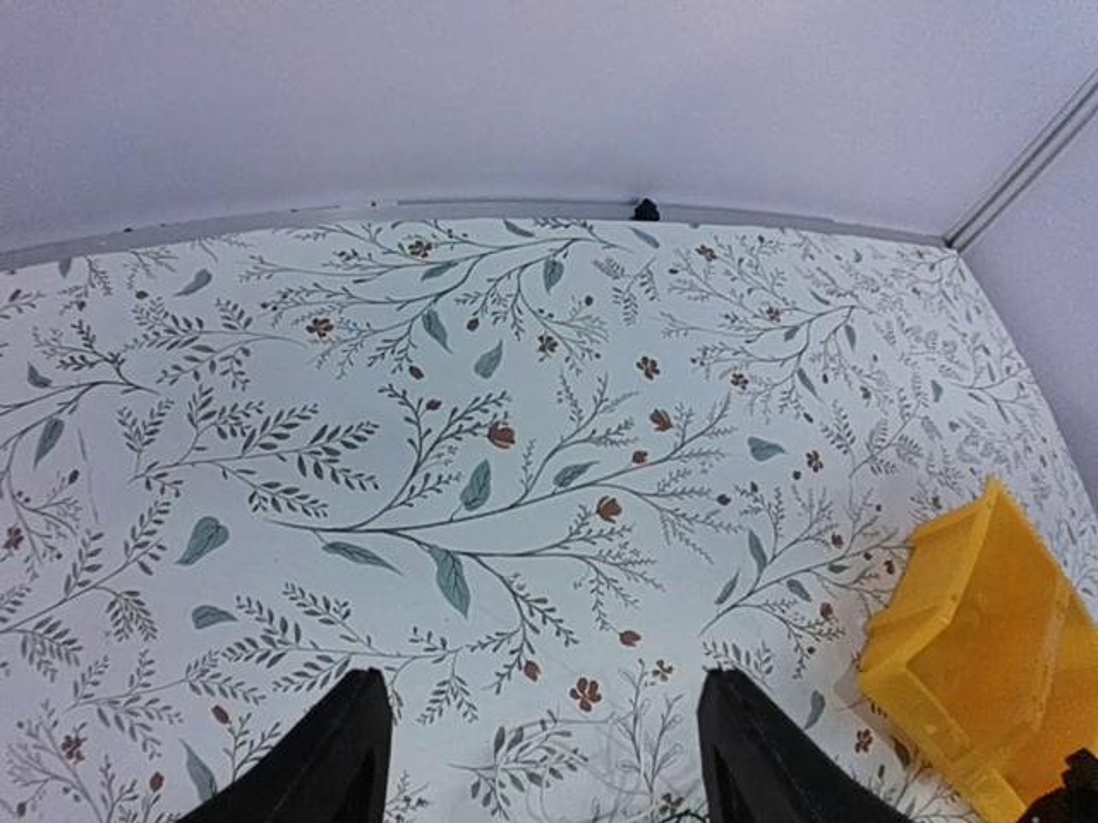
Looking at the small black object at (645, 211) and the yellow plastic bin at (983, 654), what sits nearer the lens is the yellow plastic bin.
